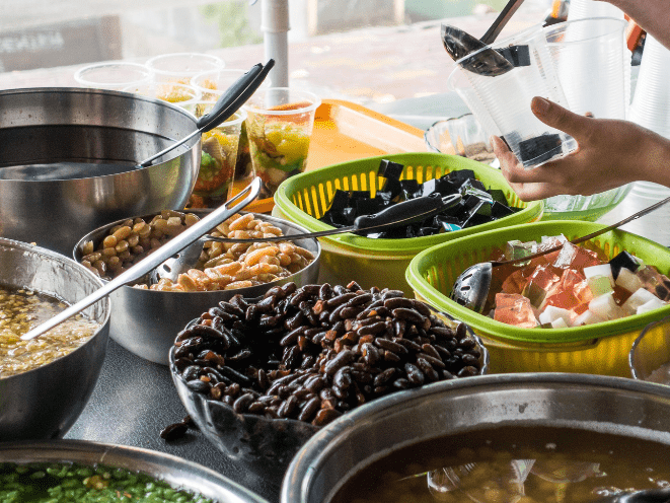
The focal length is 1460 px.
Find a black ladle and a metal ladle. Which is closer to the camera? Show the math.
Black ladle: pixel (372, 221), depth ≈ 124.6 cm
Metal ladle: pixel (155, 258), depth ≈ 107.4 cm
Compare the depths: 107.4 < 124.6
Closer to the camera: metal ladle
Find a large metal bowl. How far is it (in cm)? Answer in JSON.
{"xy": [43, 163], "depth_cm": 136.8}
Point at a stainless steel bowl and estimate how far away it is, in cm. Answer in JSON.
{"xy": [262, 430], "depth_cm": 95.3}
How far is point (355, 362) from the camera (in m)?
0.975
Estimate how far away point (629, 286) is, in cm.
114.5
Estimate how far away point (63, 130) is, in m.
1.377
